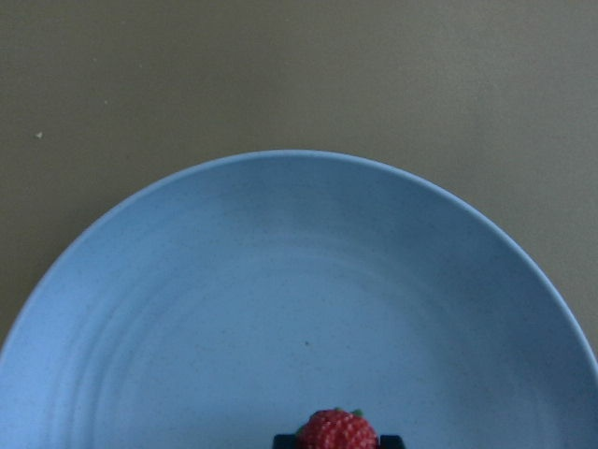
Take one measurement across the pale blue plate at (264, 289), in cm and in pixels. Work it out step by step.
Physical size ≈ 19.3 cm
Edges: (29, 299), (562, 299)
Apparent size = 562 - 29 = 533 px
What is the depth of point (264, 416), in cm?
17.6
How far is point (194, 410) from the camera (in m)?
0.18
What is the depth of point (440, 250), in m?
0.17
